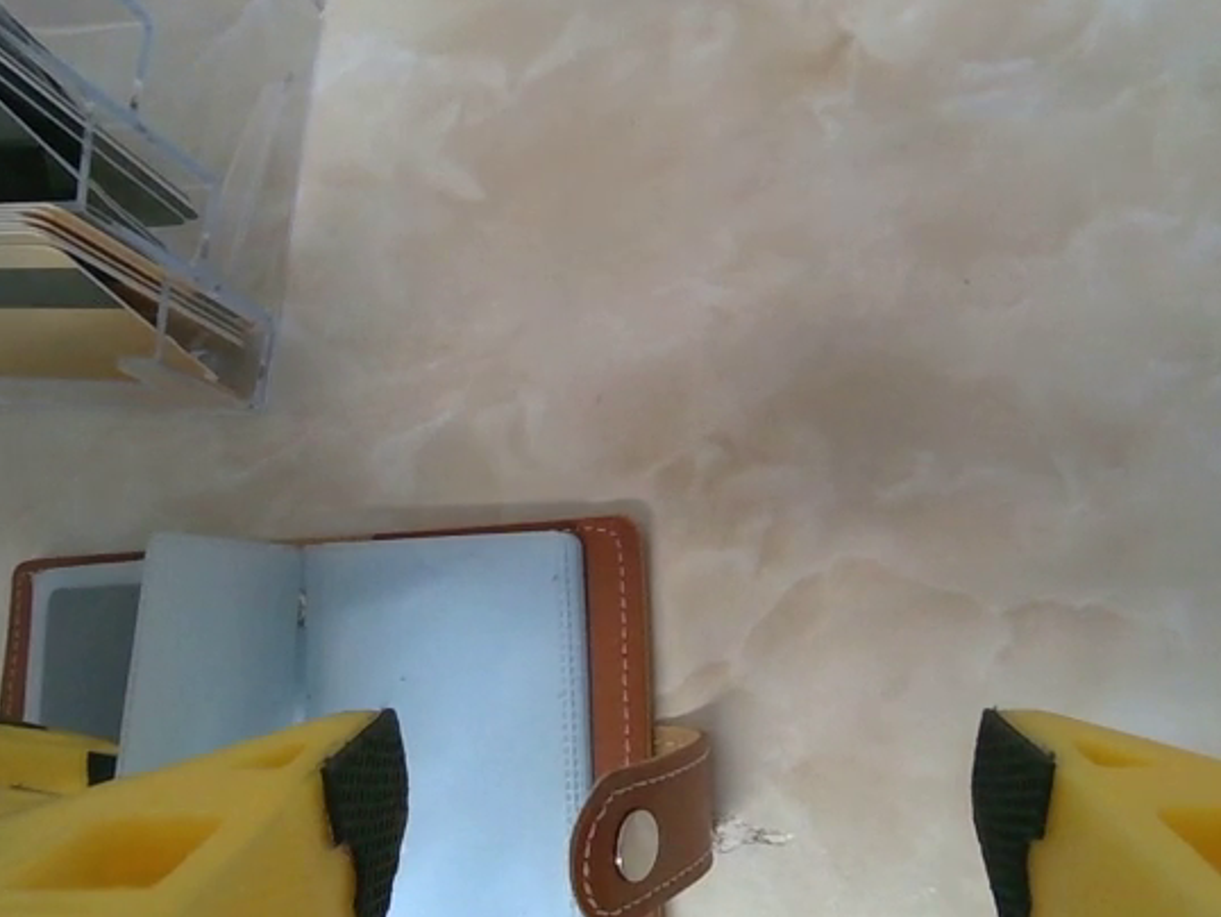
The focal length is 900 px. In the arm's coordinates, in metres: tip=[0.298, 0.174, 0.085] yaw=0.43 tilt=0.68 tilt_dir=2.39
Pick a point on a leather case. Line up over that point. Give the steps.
Leather case: at (652, 770)
Spot straight below the gripper: (810, 672)
Error right in the image ≈ -0.020 m
Error up in the image ≈ -0.012 m
Image right, in the arm's axes = (cos(yaw), sin(yaw)) = (cos(0.43), sin(0.43)) = (0.909, 0.417)
Image up, in the arm's axes = (-sin(yaw), cos(yaw)) = (-0.417, 0.909)
Move = error right × image right + error up × image up = -0.020 × (0.909, 0.417) + (-0.012) × (-0.417, 0.909) = (-0.013, -0.019) m
Goal = tip + move = (0.298, 0.174) + (-0.013, -0.019) = (0.285, 0.155) m
Distance to move = √((-0.013)² + (-0.019)²) = 0.023 m
Lined up before moving (within 0.02 m)? 0.023 ≥ 0.02, so no
